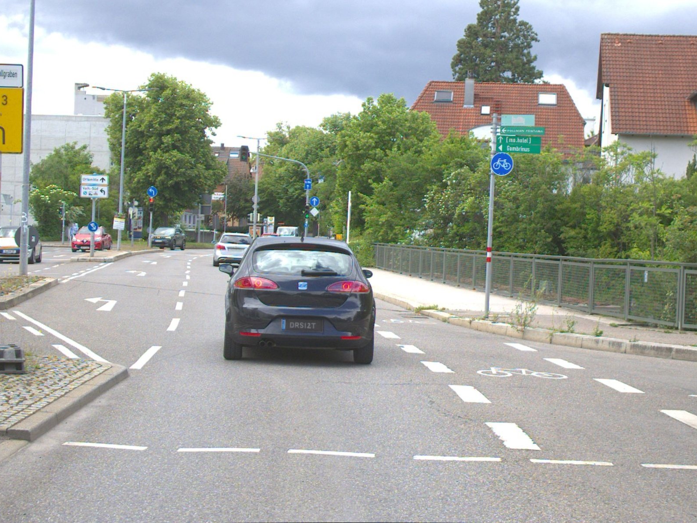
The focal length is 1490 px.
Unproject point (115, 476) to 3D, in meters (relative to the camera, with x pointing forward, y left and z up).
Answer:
(9.22, 1.44, -1.32)

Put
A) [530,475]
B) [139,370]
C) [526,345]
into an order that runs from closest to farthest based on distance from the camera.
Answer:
[530,475] → [139,370] → [526,345]

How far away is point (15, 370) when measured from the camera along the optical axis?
44.5 ft

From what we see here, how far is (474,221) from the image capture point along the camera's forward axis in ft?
203

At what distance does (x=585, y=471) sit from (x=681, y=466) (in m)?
0.82

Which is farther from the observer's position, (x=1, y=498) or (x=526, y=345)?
(x=526, y=345)

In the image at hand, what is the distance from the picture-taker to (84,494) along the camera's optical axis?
27.4ft

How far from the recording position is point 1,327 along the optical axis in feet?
66.6

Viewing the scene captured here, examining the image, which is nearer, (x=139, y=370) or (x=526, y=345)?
(x=139, y=370)

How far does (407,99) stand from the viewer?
71.0 metres

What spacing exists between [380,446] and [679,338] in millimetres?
12788

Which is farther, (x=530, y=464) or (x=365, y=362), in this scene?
(x=365, y=362)

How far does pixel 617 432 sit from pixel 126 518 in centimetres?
531

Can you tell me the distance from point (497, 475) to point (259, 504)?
1984mm

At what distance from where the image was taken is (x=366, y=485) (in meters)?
8.98

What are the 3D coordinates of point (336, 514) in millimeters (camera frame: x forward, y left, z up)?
(8015, 61, -1347)

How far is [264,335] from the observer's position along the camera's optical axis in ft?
52.7

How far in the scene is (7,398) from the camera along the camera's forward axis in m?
11.7

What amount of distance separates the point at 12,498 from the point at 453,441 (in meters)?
3.87

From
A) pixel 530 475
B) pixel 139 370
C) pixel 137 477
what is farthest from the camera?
pixel 139 370

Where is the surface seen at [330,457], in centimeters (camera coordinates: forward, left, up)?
(1000, 12, -130)

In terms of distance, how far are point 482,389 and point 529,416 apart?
1999 millimetres

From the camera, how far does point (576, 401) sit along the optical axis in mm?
14242
